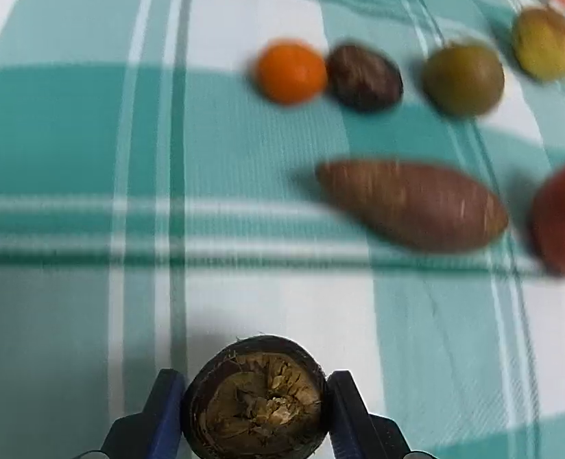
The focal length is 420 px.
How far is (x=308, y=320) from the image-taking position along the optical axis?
160 mm

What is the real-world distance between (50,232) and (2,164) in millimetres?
40

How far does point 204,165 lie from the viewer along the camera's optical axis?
17.3 cm

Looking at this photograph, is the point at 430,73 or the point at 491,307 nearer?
the point at 491,307

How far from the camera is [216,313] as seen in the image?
15.1 cm

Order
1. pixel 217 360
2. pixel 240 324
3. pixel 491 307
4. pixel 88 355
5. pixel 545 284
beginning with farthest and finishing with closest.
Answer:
pixel 545 284 > pixel 491 307 > pixel 240 324 > pixel 88 355 > pixel 217 360

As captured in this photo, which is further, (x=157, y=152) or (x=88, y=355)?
(x=157, y=152)

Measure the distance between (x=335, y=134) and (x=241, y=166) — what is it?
0.052m

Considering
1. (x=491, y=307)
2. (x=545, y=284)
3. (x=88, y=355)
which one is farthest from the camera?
(x=545, y=284)

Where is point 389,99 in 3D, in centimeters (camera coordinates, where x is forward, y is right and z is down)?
(19.9, 5.3, -6.5)

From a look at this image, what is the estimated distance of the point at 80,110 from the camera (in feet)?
0.544

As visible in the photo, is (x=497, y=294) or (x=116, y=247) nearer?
(x=116, y=247)

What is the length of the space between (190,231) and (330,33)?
15.1cm

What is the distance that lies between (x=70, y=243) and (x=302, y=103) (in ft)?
0.395

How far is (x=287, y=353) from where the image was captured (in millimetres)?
112

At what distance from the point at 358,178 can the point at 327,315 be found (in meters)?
0.055

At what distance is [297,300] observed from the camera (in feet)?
0.531

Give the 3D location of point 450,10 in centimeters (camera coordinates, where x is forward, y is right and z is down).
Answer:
(29.7, 14.0, -18.2)

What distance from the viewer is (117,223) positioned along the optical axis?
0.499 ft

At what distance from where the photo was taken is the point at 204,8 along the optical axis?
0.696ft

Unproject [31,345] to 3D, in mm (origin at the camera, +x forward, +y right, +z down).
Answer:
(125, -88, 39)

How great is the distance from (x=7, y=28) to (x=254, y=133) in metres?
0.148

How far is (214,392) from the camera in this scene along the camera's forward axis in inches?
4.05
